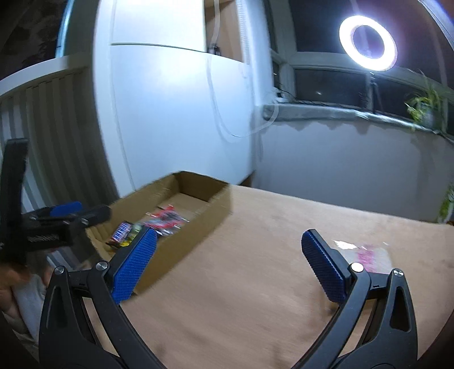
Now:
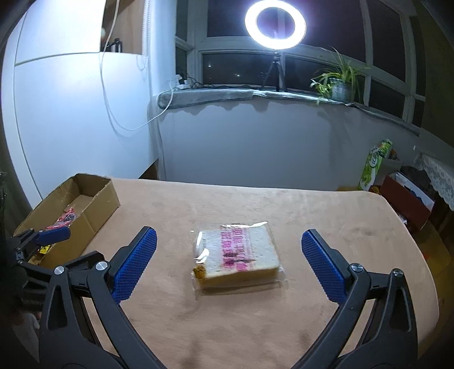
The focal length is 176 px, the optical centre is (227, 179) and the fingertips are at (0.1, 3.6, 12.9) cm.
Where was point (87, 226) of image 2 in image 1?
[198, 230]
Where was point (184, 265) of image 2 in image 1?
[310, 284]
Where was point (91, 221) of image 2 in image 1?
[204, 226]
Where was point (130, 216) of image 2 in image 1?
[246, 226]
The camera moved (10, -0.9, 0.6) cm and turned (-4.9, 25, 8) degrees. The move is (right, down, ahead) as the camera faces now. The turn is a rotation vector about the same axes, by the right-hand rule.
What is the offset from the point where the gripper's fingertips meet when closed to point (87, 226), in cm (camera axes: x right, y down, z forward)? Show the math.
Same point in image 1: (198, 230)
Lens distortion: too large to triangulate
Estimated depth ≈ 22.5 cm
Right of the camera ≈ -24.6 cm
Down from the camera ≈ 8.1 cm
Offset = (right, down, depth) − fingertips = (-24.6, 8.1, 22.5) − (0.1, 3.6, 12.9) = (-24.7, 4.5, 9.6) cm
Between the fingers? no
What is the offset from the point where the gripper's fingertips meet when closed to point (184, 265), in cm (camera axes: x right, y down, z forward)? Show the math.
Same point in image 1: (310, 284)
Lens distortion: too large to triangulate
Estimated depth ≈ 22.2 cm
Right of the camera ≈ -6.2 cm
Down from the camera ≈ 12.1 cm
Offset = (right, down, depth) − fingertips = (-6.2, 12.1, 22.2) − (0.1, 3.6, 12.9) = (-6.3, 8.5, 9.3) cm
Between the fingers? no
